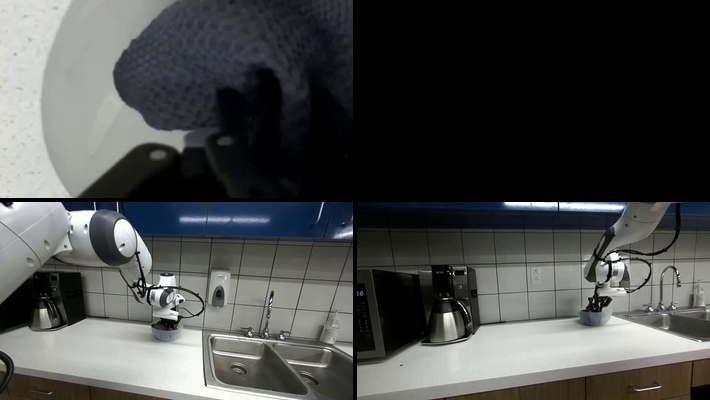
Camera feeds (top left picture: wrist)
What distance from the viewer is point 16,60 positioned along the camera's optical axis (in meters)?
0.24

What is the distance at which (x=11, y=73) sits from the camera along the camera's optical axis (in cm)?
24.3

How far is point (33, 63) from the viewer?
0.24 m

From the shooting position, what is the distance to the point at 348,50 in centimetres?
15.3

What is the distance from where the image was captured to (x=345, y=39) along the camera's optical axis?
0.15 m

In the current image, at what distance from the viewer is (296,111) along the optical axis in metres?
0.14

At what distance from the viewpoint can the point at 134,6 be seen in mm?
197

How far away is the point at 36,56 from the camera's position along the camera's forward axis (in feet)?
0.77

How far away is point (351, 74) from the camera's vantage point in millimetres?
155

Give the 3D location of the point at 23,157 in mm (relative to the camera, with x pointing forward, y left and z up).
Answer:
(291, 94, -36)
